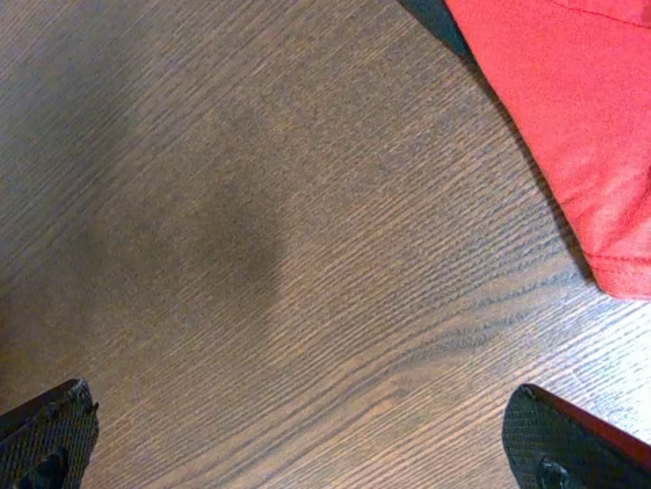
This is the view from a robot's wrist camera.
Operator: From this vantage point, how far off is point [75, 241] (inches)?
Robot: 9.7in.
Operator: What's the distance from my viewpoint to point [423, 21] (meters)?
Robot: 0.209m.
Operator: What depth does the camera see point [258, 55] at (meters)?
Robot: 0.226m.
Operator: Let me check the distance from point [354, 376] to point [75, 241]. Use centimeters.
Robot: 17.6cm.
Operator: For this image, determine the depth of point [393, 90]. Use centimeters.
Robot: 21.2cm.
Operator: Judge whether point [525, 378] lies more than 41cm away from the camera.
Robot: Nope.
